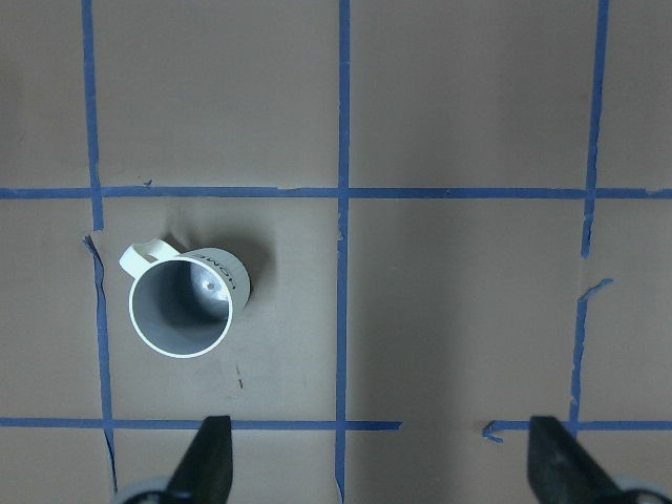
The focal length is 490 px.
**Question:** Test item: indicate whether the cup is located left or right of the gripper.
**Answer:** left

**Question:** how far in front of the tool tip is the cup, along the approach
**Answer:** about 12.7 in

